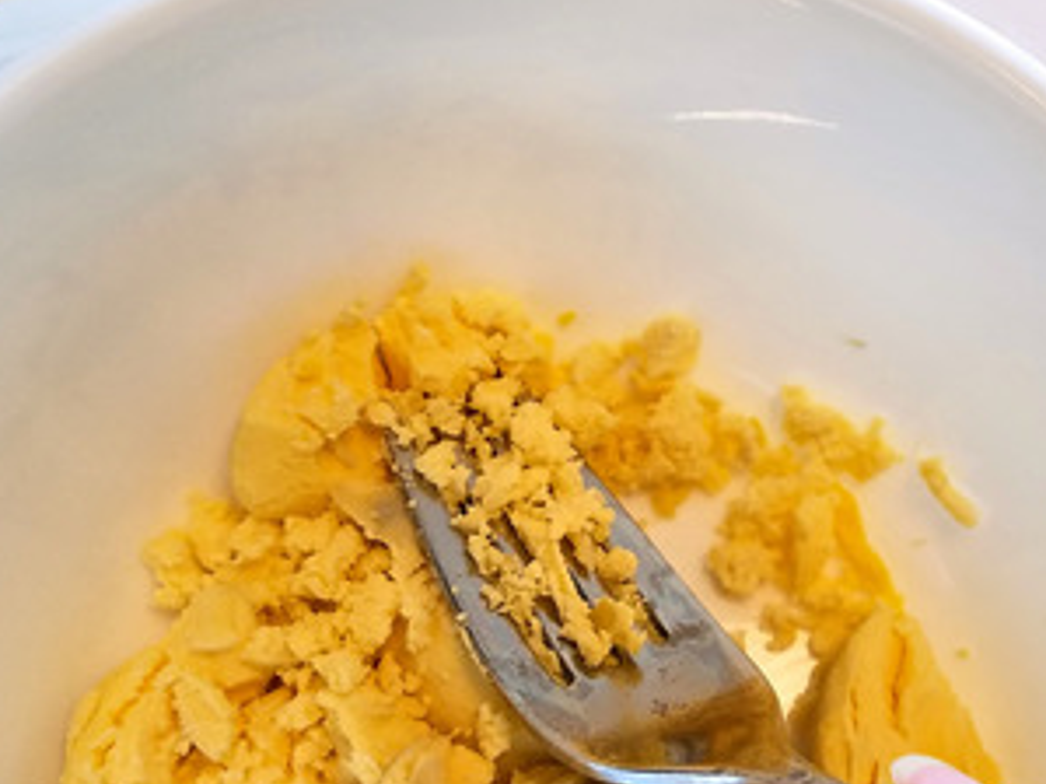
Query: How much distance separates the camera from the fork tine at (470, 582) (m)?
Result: 0.346 m, roughly.
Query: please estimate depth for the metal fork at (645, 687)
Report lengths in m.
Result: It's 0.341 m away.
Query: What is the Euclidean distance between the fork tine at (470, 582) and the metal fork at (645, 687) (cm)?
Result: Just about 2.8 cm.
